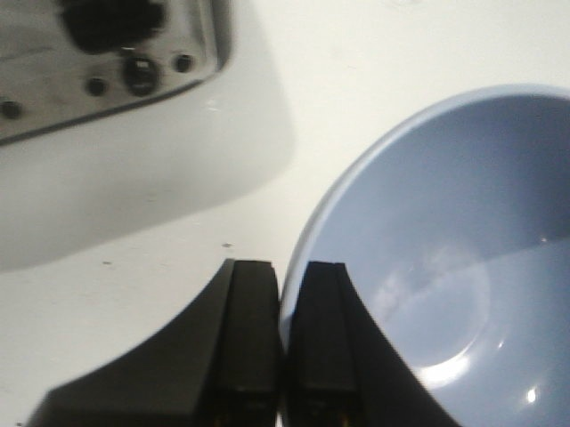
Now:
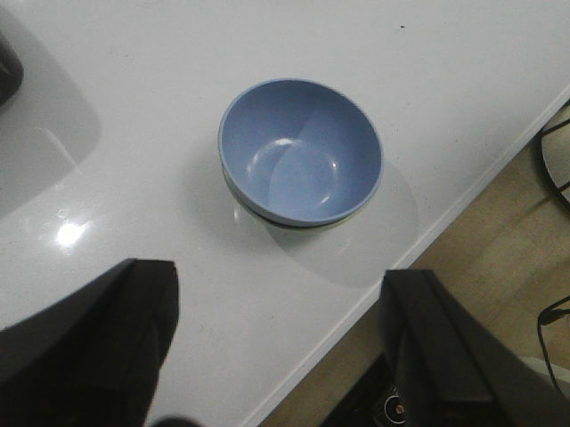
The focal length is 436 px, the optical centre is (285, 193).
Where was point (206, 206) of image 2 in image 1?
hidden
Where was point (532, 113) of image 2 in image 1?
out of view
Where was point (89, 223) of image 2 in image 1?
hidden
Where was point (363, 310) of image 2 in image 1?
out of view
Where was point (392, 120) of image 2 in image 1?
out of view
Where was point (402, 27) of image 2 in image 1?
out of view
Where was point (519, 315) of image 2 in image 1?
hidden
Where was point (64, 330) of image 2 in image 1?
on the gripper
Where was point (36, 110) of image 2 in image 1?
[224, 99]
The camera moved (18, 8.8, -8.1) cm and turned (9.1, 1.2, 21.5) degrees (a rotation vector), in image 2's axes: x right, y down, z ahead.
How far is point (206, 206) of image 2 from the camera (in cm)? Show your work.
In image 1: hidden, so can't triangulate
Depth by eye ≈ 40.4 cm
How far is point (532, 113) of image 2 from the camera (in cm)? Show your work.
In image 1: out of view, so can't triangulate
Depth by eye ≈ 44.9 cm
